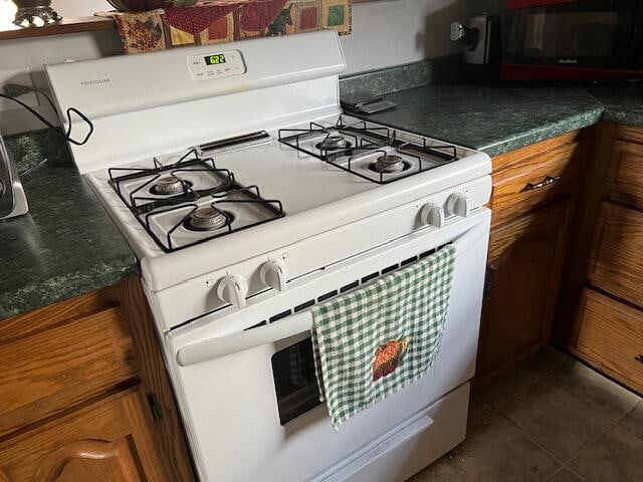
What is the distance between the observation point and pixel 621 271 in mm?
1394

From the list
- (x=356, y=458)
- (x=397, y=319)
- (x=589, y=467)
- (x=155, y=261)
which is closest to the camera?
(x=155, y=261)

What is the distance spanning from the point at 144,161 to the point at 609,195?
1190 millimetres

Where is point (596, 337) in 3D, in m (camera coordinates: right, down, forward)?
(0.82, 0.29, 1.53)

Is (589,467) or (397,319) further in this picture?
(589,467)

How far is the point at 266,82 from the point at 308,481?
932mm

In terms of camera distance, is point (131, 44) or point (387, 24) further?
point (387, 24)

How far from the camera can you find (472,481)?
4.43ft

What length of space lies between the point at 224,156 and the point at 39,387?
61 cm

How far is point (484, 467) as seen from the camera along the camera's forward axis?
4.56 ft

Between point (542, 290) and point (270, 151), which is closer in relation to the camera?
point (270, 151)

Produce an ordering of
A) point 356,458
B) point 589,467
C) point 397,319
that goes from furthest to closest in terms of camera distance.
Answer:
point 589,467 → point 356,458 → point 397,319

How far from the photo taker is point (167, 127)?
1.19 metres

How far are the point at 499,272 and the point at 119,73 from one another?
3.37 ft

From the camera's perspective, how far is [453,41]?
1.70m

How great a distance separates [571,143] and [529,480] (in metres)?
0.89

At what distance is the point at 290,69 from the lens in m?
1.31

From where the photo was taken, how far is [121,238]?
2.64ft

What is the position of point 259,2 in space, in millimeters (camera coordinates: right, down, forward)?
(-155, -599, 1284)

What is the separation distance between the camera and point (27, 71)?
1.12m

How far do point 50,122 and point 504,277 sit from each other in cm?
117

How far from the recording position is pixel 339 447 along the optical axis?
3.59ft

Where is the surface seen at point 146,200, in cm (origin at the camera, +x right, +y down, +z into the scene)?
(-32, -7, 93)
